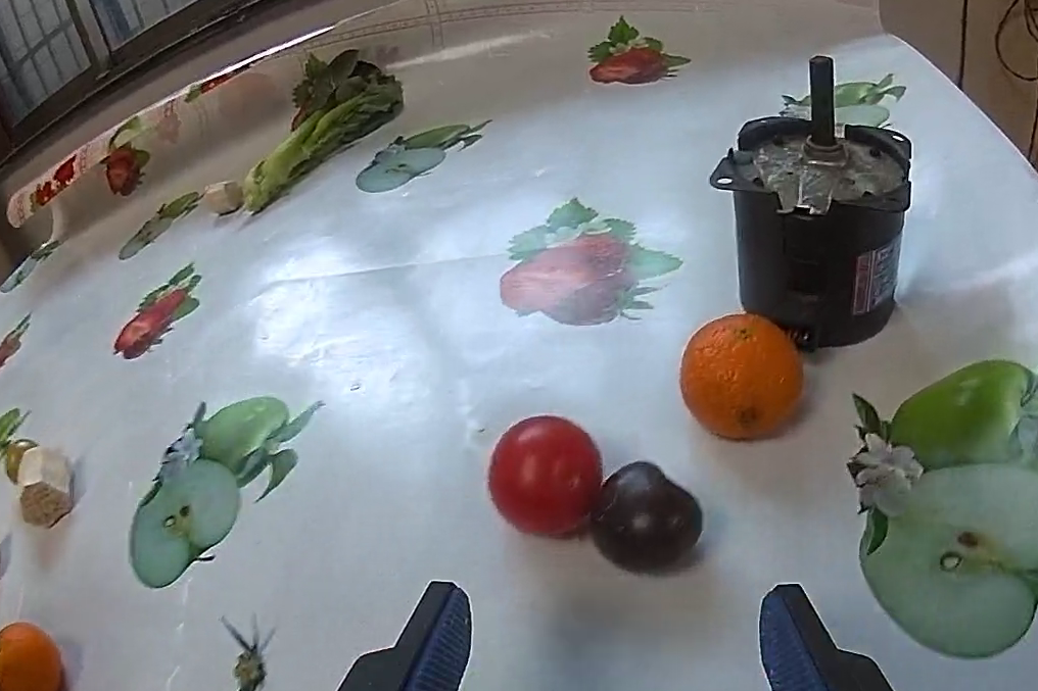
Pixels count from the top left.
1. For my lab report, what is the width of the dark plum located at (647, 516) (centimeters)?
Roughly 2.7 centimeters.
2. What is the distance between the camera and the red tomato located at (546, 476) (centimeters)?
Roughly 15.6 centimeters.
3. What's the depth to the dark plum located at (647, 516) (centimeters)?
Roughly 15.0 centimeters.
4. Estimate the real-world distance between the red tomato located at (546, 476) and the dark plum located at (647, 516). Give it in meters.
Roughly 0.027 meters.
